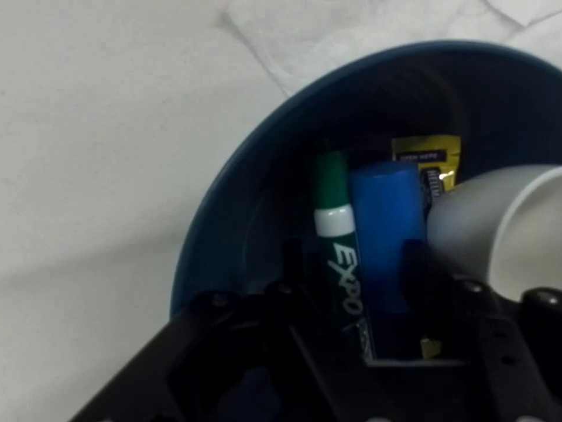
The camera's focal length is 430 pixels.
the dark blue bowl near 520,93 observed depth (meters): 0.150
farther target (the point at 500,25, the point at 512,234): point at 500,25
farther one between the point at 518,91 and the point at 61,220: point at 61,220
